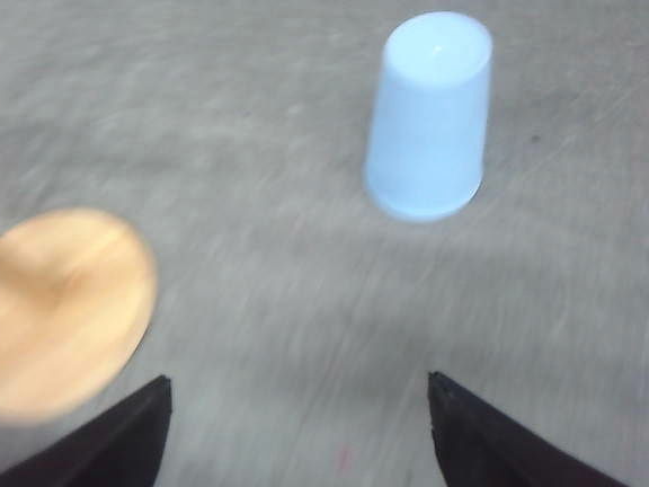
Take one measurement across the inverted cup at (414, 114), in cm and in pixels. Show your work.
Actual span ≈ 6.9 cm
Endpoints: (372, 111), (486, 121)
Span in pixels = √((486 - 372)² + (121 - 111)²) = 114 px
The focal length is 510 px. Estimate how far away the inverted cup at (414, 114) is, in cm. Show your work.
Distance from the camera = focal length × actual span / span in pixels = 510 × 6.9 / 114 = 30.9 cm
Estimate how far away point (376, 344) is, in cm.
32.2
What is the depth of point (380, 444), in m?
0.295
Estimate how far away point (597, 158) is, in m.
0.361
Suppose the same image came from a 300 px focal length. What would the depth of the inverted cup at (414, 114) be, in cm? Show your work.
Distance from the camera = focal length × actual span / span in pixels = 300 × 6.9 / 114 = 18.2 cm
